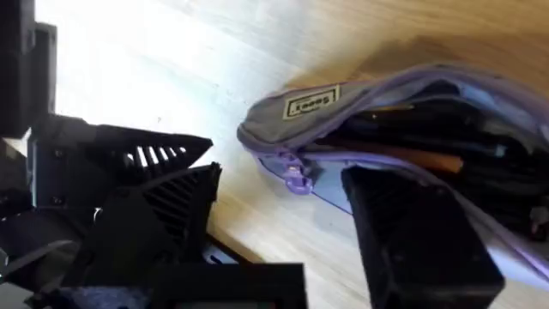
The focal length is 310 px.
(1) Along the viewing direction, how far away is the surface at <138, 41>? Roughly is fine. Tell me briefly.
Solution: Relative to the camera, the surface at <138, 41> sits at a depth of 32cm.
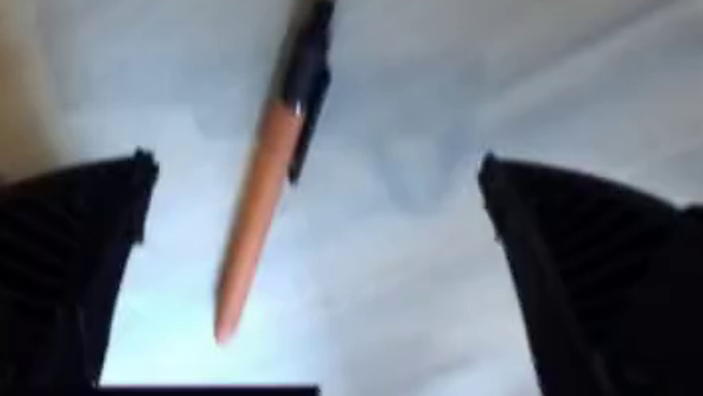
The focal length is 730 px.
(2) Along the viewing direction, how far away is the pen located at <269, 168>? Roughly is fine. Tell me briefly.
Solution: Relative to the camera, the pen located at <269, 168> sits at a depth of 24cm.
